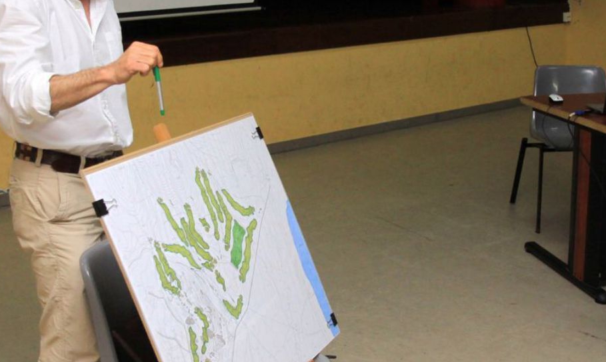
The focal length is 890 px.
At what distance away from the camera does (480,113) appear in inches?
257

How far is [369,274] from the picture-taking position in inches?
143

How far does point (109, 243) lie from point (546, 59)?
18.2 ft

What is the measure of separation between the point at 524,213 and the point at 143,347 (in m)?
2.65

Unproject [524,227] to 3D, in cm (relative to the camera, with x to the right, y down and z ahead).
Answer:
(103, 22, 410)

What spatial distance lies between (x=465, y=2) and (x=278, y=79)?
190 cm

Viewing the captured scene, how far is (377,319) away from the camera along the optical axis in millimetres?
3221

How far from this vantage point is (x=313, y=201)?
4581mm

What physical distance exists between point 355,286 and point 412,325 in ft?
1.33

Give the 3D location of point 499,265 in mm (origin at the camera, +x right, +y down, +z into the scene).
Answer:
(821, 353, 3678)

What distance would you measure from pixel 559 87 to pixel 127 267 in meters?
3.08

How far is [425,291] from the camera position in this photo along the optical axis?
3.45 meters

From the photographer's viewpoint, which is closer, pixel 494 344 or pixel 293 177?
pixel 494 344

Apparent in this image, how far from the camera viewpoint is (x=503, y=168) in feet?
16.7

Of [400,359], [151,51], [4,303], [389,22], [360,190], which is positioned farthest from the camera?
[389,22]

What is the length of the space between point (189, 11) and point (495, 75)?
256cm

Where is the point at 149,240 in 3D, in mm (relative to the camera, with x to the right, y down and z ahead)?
(-301, 116, 1764)

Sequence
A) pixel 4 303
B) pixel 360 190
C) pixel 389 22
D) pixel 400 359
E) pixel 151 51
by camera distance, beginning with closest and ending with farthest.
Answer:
pixel 151 51 < pixel 400 359 < pixel 4 303 < pixel 360 190 < pixel 389 22

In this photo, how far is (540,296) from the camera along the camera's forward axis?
3.37 metres

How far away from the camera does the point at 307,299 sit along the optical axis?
2.14m

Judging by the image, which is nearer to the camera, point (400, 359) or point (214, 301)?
point (214, 301)

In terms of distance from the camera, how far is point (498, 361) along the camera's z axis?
9.44 feet

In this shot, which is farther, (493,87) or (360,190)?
(493,87)
